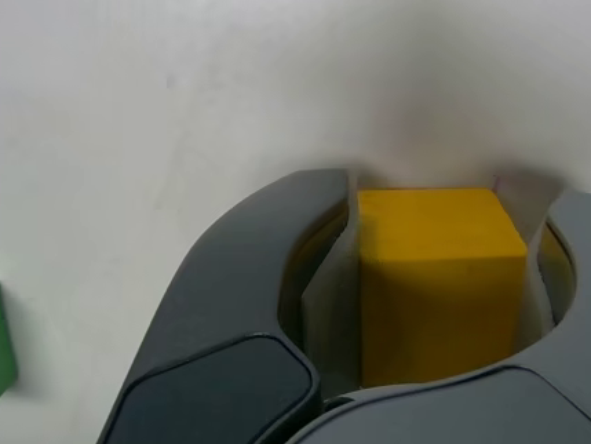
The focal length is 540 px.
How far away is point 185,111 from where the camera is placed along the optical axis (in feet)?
0.503

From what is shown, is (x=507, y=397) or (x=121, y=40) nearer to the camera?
(x=507, y=397)

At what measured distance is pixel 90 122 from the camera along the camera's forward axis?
15.8 cm

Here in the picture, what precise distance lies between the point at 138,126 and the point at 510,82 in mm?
103

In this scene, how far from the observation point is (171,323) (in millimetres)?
82

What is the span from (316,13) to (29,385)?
165mm

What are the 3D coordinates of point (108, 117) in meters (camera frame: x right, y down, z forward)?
(-0.053, -0.029, 0.157)

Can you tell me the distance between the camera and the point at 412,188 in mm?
152

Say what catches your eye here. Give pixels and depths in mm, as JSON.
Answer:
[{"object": "yellow cube", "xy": [436, 275], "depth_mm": 111}]

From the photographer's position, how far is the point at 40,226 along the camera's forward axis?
0.572 ft

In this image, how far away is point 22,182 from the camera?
16.9 cm

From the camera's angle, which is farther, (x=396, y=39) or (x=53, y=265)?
(x=53, y=265)

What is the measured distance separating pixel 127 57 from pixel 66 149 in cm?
3.4

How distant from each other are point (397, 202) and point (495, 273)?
0.038 m

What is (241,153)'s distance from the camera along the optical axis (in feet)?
0.511

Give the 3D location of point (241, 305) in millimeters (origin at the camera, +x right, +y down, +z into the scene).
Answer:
(-8, 13, 83)

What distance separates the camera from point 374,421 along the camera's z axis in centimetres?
6.0
